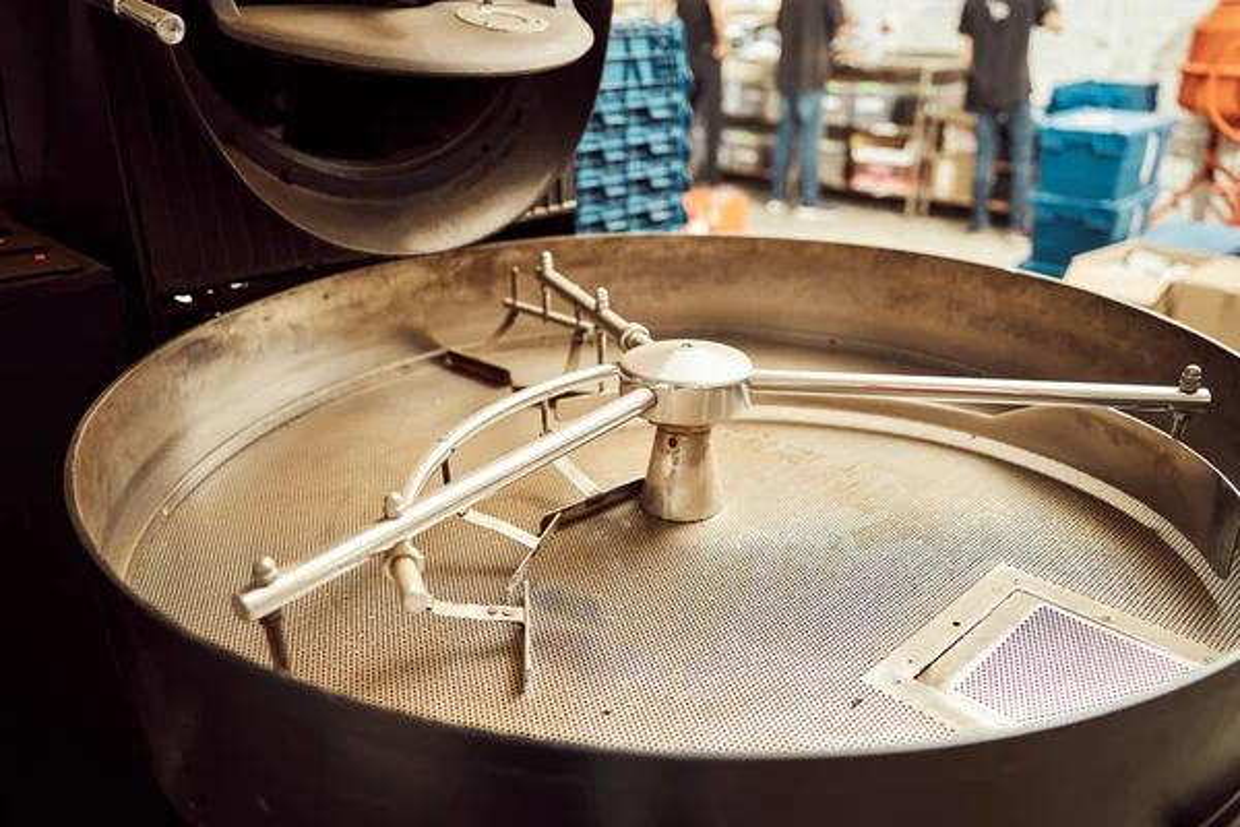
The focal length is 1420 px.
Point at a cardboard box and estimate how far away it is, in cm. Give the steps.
Location: (1135, 273)
Endpoints: (1067, 273), (1210, 263)
Span in the image = √((1210 - 1067)² + (273 - 263)²) = 143 px
True span ≈ 48.3 cm
Distance = focal length × true span / span in the image = 1420 × 48.3 / 143 = 479.6 cm
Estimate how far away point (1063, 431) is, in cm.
316.2
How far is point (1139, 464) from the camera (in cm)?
306.7
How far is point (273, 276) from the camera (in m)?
3.371
